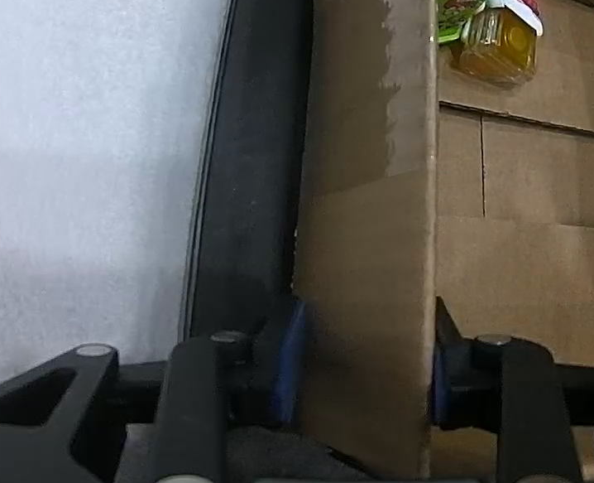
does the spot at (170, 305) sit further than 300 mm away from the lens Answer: No.
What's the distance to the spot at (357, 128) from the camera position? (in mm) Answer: About 157 mm.
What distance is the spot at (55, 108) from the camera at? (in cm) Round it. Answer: About 20 cm.
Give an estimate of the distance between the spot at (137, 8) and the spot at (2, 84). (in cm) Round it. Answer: About 6 cm.
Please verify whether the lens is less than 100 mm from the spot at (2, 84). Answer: No.
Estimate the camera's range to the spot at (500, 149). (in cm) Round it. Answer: About 24 cm.
